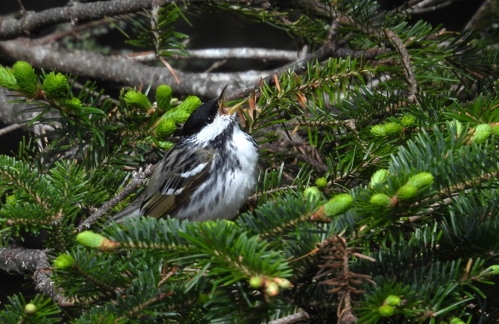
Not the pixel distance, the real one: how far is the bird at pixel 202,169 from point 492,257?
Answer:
roughly 18.9 centimetres
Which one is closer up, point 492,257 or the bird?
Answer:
point 492,257
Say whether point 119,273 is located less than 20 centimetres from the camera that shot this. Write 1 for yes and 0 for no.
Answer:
0
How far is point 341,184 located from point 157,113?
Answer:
roughly 9.8 centimetres
